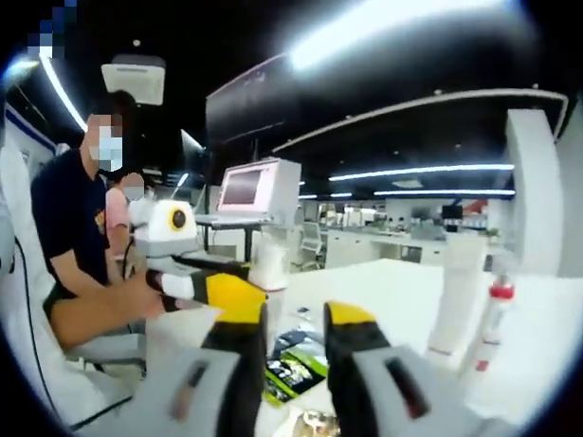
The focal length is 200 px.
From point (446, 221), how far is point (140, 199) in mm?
5319

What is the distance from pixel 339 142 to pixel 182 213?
4.08 m

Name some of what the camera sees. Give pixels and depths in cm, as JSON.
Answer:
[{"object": "white table", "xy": [409, 285], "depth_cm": 54.7}]

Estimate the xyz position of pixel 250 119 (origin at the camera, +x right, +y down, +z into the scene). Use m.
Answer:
(-0.169, -0.406, 0.740)

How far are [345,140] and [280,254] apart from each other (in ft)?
13.18

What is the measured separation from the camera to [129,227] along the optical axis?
0.567 feet

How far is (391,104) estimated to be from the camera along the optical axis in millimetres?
2258

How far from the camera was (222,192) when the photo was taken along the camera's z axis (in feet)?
3.02

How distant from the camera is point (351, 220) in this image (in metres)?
5.43

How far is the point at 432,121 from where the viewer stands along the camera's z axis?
2.28 metres

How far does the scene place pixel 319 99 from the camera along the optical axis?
100.50 inches

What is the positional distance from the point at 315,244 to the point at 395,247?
140.4 cm

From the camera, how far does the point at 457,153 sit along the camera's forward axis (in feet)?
9.12

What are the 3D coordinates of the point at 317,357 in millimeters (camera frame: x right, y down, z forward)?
(34, 191, 223)

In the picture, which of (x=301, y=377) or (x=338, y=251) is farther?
(x=338, y=251)

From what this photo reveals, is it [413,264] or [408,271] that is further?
[413,264]

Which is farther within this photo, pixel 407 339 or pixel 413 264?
pixel 413 264

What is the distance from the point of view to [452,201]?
153.76 inches
